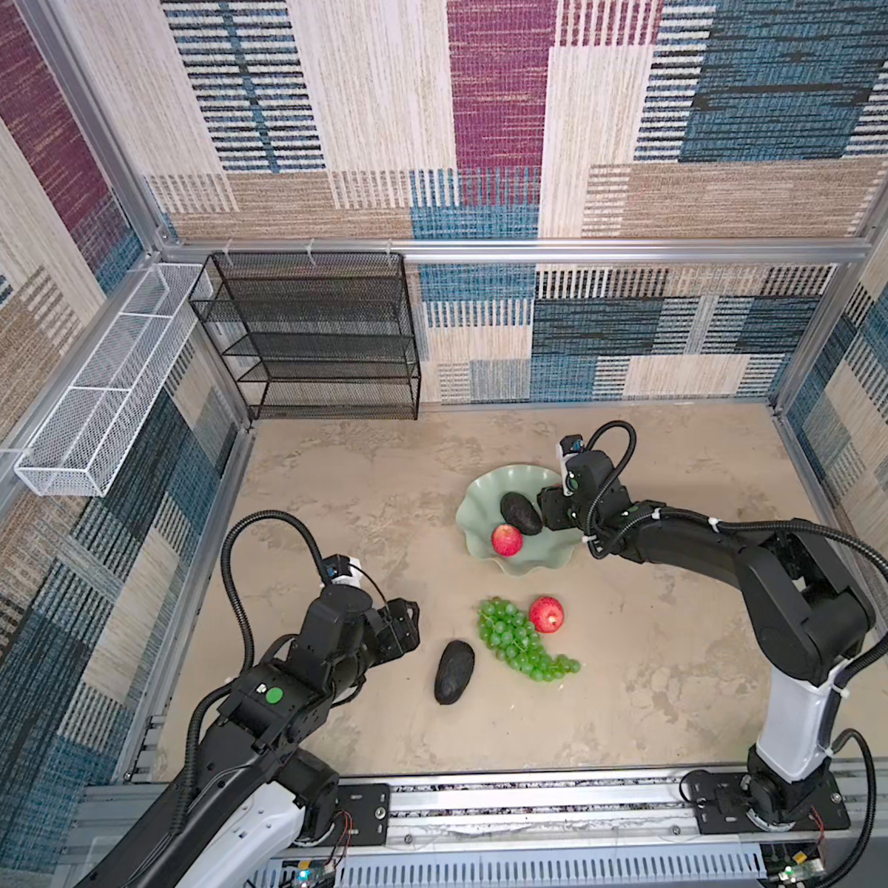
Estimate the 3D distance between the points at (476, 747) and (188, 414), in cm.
78.2
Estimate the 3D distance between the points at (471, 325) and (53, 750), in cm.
91.9
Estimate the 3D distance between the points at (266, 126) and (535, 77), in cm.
39.2
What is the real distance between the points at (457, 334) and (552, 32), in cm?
52.8
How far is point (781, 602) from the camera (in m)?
0.51
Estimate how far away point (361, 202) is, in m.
0.92
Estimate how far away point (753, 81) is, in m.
0.78
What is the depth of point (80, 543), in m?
0.78
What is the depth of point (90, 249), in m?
0.81
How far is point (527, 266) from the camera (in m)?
1.02
